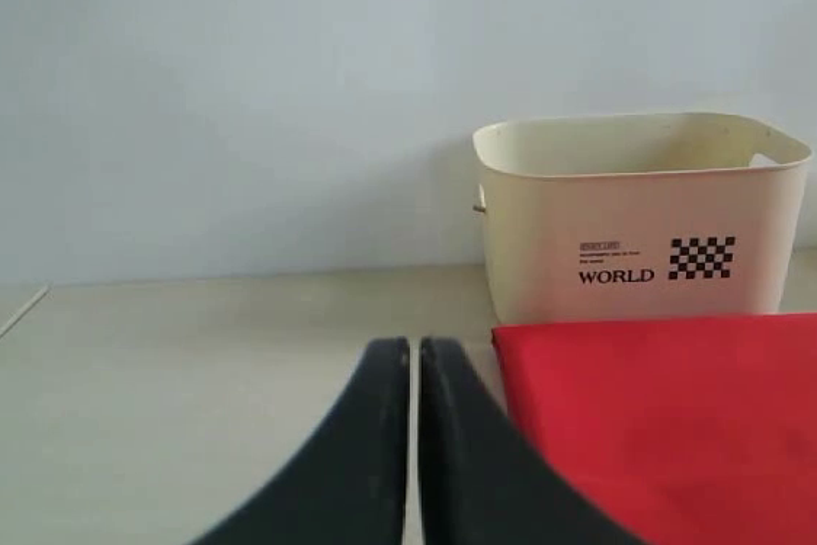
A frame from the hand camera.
the bin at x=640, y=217 distance from viewpoint (cm)	52.8
the bin left-right relation to gripper	right
alignment offset from the gripper's centerline to the cloth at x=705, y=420 (cm; positive means left and up)	(-18.0, -21.1)
fingertips to the cloth along approach axis (cm)	26.8
